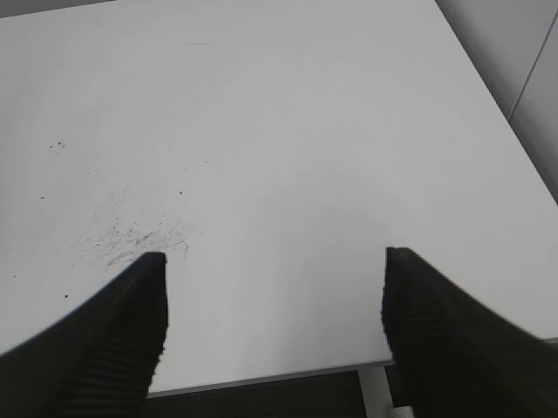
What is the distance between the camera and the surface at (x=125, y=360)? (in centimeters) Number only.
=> 9.2
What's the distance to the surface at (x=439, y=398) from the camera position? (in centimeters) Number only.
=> 8.5
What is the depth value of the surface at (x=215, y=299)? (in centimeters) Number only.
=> 36.9
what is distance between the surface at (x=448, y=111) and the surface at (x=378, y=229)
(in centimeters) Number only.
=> 17.3
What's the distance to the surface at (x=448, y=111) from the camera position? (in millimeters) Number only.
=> 471
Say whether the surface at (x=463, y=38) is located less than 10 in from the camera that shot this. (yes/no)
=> No.
